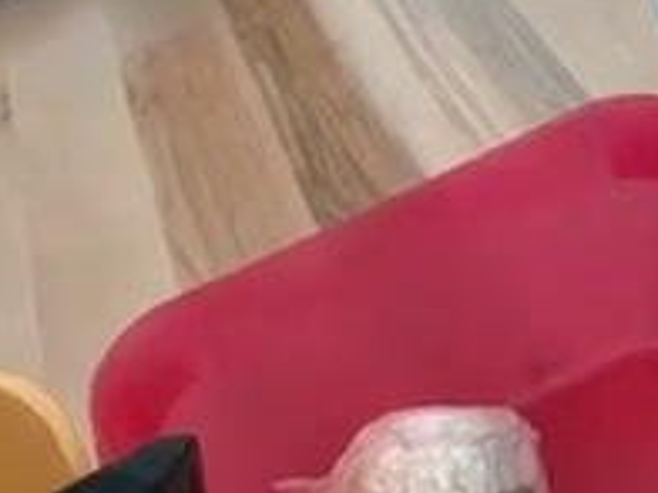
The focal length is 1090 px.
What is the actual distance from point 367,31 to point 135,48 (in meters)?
0.093

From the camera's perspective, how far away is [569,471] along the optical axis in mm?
232

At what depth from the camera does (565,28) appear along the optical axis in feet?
1.106

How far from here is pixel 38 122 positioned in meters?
0.403

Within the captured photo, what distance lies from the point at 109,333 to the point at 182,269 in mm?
28

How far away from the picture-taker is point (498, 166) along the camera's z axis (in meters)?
0.211

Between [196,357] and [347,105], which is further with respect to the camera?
[347,105]

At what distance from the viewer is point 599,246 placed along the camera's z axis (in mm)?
228

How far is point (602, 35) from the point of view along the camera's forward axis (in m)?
0.330

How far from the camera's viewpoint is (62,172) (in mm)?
377

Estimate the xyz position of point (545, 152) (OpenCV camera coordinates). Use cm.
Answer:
(4.3, -1.8, 21.2)

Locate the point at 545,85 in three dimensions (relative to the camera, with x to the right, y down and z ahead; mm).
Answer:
(65, -48, 323)

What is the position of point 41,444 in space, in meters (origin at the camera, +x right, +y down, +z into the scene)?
(-0.050, 0.035, 0.197)

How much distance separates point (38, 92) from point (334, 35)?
116mm

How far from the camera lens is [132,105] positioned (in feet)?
1.283

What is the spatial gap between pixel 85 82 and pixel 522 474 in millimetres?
265

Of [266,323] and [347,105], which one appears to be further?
[347,105]

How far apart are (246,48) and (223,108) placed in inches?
1.21

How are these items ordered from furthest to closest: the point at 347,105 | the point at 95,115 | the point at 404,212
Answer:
the point at 95,115 > the point at 347,105 > the point at 404,212

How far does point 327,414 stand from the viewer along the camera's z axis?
0.236 m

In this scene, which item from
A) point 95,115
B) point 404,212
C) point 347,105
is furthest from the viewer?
point 95,115

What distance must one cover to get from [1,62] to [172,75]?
0.285ft

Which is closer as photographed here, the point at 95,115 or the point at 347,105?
the point at 347,105
